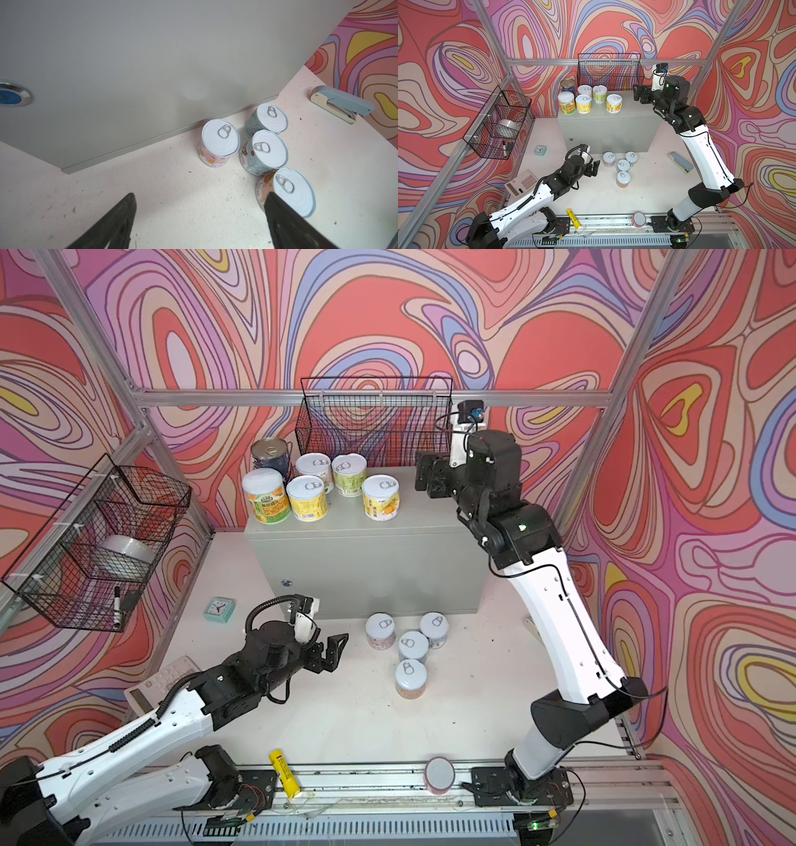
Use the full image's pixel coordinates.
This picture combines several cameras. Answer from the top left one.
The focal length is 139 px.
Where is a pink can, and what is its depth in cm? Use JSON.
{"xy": [219, 144], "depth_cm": 25.6}
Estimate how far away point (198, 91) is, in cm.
23.2
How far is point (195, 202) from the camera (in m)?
0.255
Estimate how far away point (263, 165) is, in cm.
25.9
